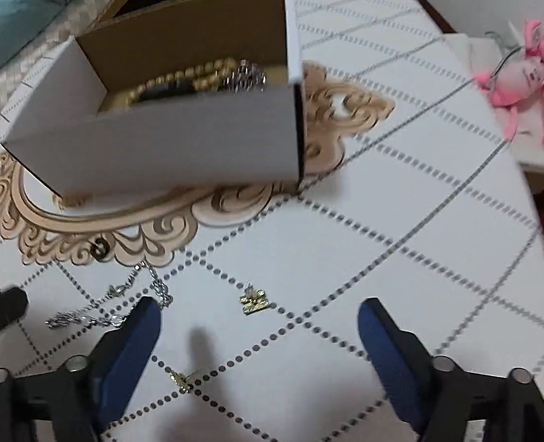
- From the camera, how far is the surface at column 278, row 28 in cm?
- Approx. 19 cm.
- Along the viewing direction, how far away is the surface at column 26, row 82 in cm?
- Approx. 29 cm.
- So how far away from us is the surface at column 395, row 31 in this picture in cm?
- Approx. 23 cm.
